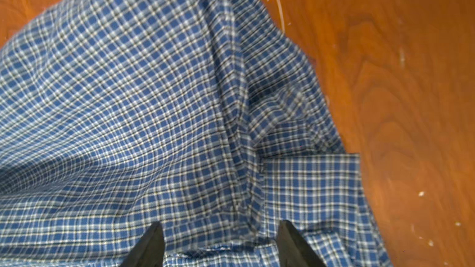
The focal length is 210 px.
the cloth at (129, 95) above/below tool axis (wrist cam) - up: 41 mm
fingertip plane to the cloth at (129, 95) - 56 mm
the cloth at (129, 95) sideways distance from gripper - left: 56 mm
